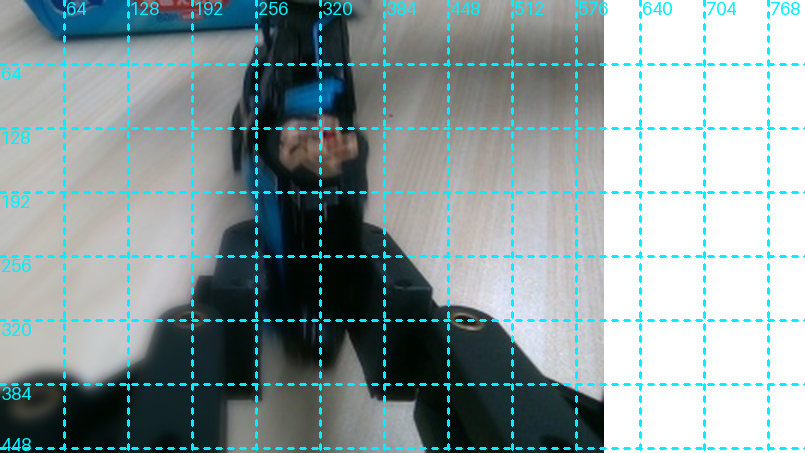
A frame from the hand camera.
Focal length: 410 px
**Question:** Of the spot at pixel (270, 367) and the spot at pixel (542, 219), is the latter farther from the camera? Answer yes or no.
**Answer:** Yes

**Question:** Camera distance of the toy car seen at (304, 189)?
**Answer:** 7.6 cm

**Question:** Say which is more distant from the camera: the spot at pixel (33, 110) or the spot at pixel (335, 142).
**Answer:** The spot at pixel (33, 110)

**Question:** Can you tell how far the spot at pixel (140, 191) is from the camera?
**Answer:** 16.8 cm

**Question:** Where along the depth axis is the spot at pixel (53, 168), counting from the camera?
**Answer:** 17.6 cm

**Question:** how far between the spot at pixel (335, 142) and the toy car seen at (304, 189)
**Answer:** 1.1 cm

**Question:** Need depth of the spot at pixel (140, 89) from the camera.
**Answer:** 21.7 cm

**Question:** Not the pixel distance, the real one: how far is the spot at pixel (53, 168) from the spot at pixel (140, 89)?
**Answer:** 6.8 cm

